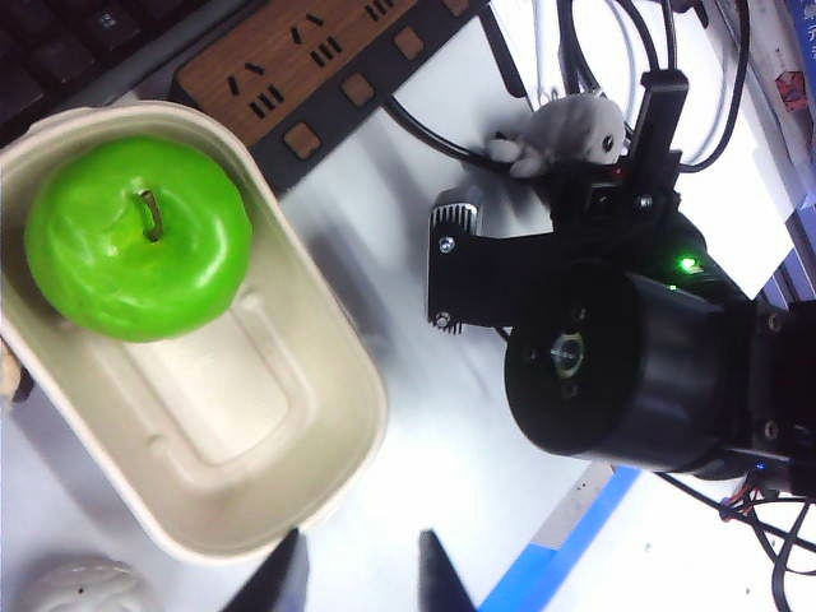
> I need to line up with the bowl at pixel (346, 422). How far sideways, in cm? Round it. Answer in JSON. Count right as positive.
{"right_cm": -3}
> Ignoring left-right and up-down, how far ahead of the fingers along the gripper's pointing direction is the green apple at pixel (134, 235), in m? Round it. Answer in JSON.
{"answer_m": 0.13}
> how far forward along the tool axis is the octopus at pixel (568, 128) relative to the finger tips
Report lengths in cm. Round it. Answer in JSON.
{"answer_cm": 27}
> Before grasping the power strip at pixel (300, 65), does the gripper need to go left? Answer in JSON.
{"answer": true}
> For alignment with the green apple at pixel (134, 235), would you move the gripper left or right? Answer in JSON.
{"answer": "left"}
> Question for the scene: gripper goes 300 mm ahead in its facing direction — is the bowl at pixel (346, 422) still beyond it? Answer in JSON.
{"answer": false}
